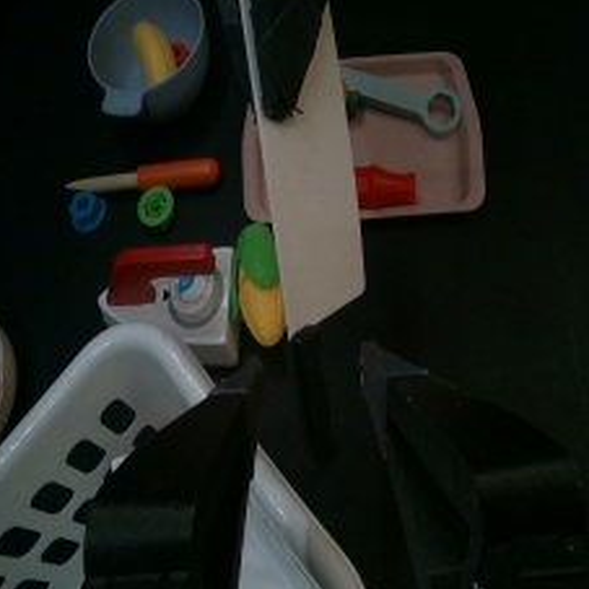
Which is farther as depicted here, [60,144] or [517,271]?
[60,144]

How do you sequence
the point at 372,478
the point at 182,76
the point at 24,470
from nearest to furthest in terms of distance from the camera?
the point at 24,470
the point at 372,478
the point at 182,76

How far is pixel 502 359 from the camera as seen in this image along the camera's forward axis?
0.315 m

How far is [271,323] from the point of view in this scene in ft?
1.028

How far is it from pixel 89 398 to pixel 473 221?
316 mm

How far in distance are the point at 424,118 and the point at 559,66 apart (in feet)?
0.503

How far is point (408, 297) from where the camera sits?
33.9 centimetres

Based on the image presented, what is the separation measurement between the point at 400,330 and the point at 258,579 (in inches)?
6.93

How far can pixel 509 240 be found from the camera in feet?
1.142

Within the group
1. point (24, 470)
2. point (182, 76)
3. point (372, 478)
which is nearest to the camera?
point (24, 470)

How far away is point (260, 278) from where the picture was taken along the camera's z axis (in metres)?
0.317

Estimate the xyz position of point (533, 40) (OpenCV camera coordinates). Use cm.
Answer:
(25.1, -20.0, 42.1)

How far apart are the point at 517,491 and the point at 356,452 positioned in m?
0.239

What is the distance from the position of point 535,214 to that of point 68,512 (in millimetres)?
400

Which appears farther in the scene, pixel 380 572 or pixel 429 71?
pixel 429 71

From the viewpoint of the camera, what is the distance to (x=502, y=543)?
2.77 inches

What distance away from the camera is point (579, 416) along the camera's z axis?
0.296 meters

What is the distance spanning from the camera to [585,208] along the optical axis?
13.81 inches

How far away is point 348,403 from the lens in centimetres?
31.4

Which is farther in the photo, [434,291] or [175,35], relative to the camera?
[175,35]

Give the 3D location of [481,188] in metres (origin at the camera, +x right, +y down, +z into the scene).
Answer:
(0.169, -0.072, 0.363)

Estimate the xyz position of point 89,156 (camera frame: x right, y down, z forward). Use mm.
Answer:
(-215, -108, 431)

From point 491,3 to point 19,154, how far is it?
20.85 inches
